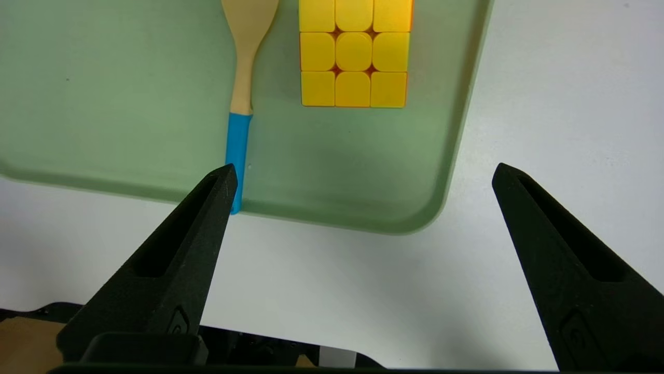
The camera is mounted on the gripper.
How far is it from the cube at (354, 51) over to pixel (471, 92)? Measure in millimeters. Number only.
92
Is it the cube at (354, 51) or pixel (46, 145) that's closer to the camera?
cube at (354, 51)
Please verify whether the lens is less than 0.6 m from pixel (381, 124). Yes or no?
yes
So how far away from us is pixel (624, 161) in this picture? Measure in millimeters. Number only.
227
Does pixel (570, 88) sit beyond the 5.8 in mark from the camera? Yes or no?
yes
